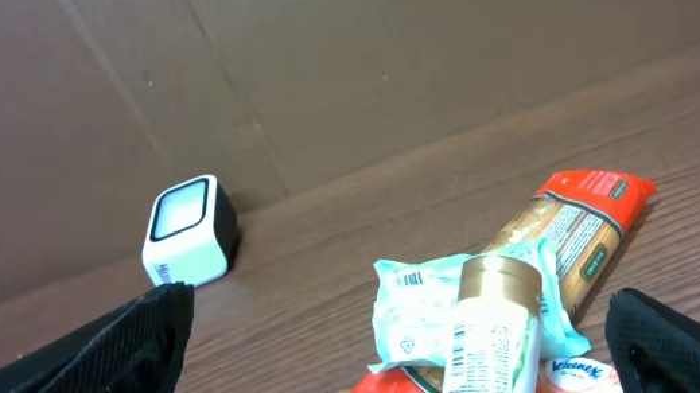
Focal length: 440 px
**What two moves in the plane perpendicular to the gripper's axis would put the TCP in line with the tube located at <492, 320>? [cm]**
4.6 cm right / 10.0 cm down.

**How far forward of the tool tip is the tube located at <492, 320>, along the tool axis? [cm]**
9.3 cm.

